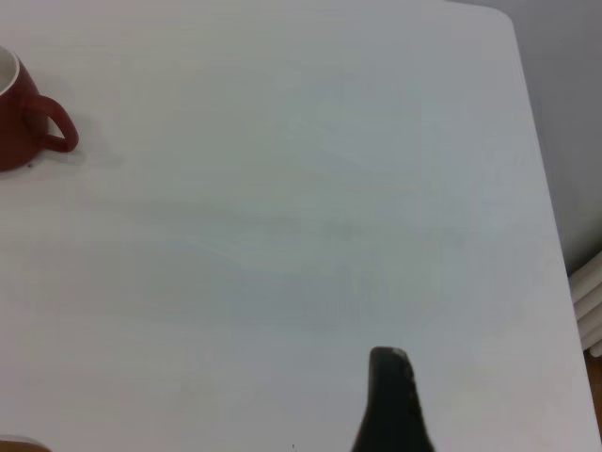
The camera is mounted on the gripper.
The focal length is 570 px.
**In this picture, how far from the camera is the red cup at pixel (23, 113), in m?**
0.489

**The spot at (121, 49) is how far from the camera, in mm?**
628

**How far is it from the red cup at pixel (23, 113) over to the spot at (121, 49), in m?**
0.175

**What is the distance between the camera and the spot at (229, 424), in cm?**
44.3

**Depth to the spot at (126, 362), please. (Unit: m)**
0.459

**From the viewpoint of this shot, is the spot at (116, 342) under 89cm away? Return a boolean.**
True

